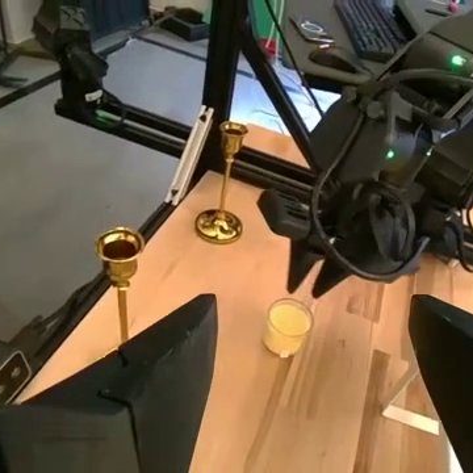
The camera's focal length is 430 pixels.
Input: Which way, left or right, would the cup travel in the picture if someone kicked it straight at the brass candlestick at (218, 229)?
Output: Left.
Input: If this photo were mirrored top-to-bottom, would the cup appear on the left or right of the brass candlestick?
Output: Right.
